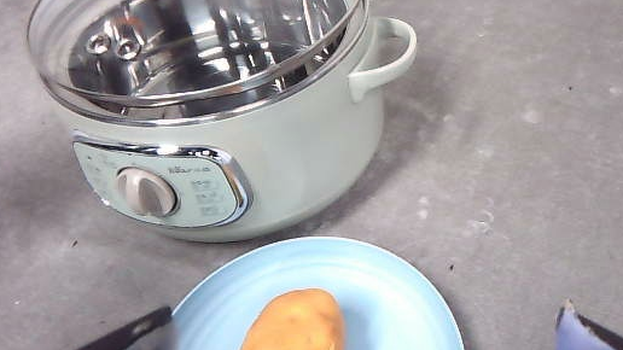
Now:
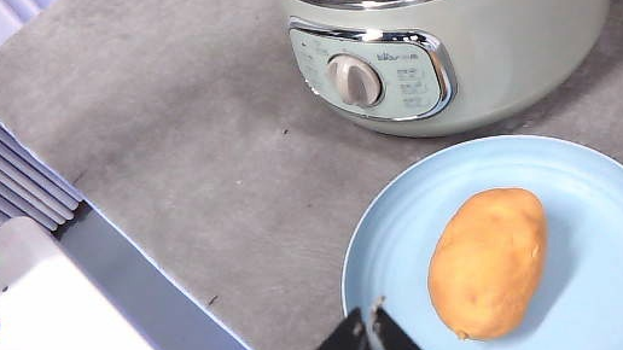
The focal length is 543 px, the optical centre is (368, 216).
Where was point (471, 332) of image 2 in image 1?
out of view
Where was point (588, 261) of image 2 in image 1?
out of view
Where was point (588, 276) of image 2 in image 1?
out of view
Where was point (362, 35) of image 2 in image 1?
[153, 150]
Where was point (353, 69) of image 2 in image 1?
[144, 181]
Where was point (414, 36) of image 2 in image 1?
[206, 151]
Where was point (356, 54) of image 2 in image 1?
[147, 168]
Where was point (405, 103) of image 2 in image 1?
[202, 211]
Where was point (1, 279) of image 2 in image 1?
out of view
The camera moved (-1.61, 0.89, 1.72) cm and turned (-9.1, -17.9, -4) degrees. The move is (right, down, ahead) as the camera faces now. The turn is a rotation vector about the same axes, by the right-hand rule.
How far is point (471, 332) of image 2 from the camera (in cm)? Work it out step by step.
Same point in image 1: out of view, so can't triangulate
Depth ≈ 30.0 cm
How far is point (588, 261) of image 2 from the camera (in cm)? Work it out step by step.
Same point in image 1: out of view, so can't triangulate
Depth ≈ 33.5 cm
